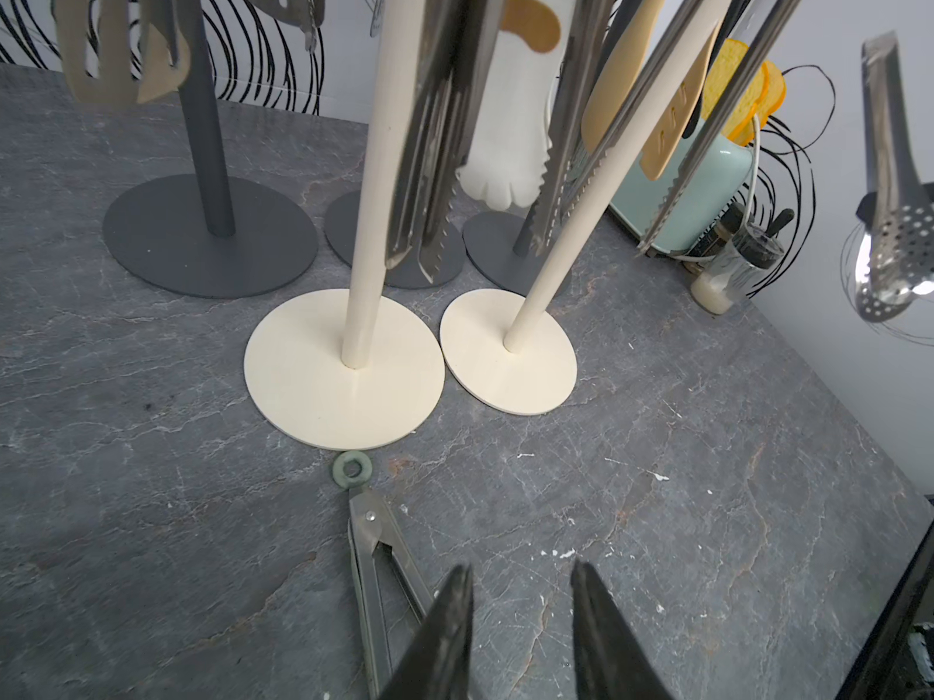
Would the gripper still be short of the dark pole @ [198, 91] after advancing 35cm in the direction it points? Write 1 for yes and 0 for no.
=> 0
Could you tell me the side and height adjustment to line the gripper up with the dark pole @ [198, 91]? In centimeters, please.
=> Move 20.1cm to the left and 11.5cm up.
